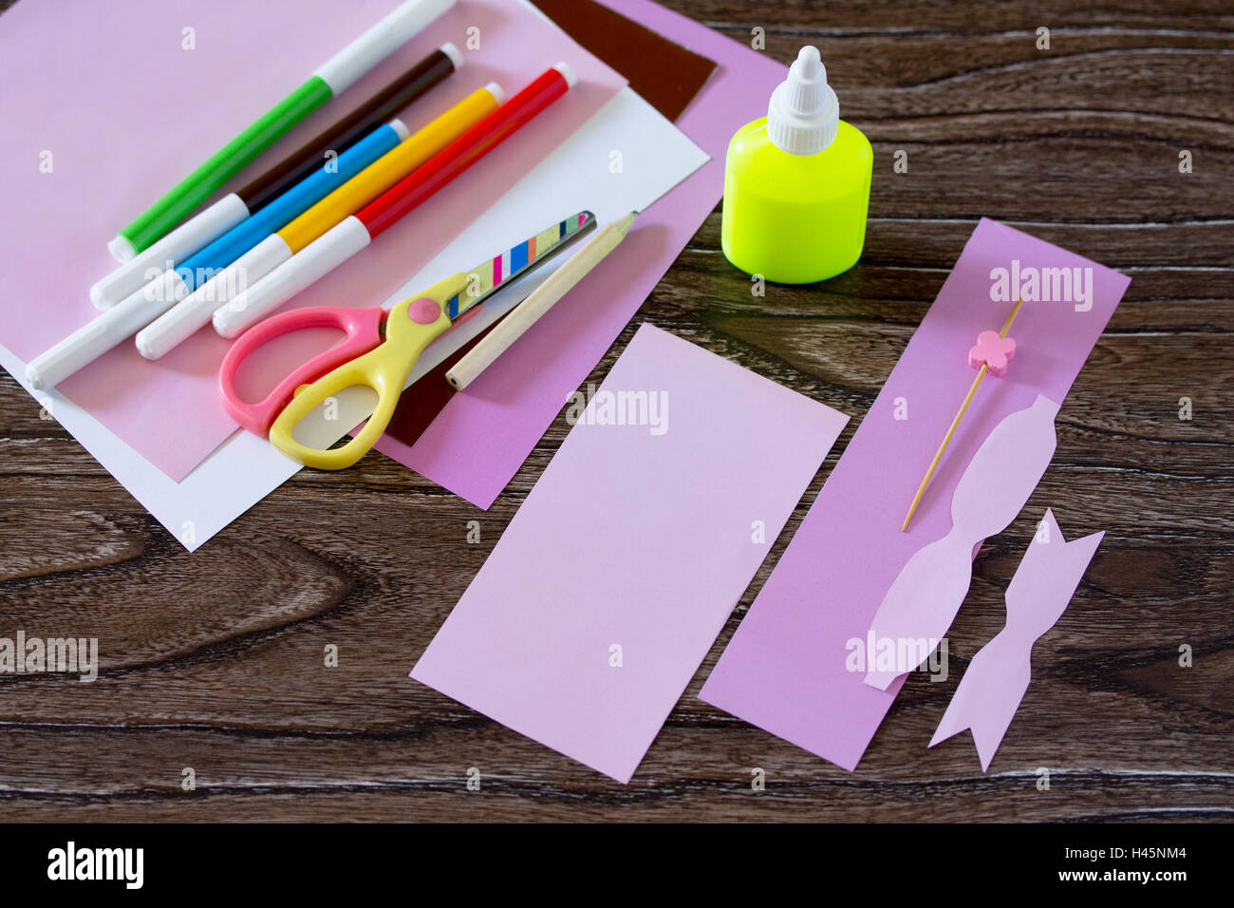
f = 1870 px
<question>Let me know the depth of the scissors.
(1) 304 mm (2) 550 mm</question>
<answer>2</answer>
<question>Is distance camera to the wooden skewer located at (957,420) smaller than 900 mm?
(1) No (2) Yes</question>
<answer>2</answer>
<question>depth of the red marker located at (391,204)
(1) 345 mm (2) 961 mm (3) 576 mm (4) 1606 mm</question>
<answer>3</answer>
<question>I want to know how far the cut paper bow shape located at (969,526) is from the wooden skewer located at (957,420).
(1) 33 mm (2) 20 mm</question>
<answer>1</answer>
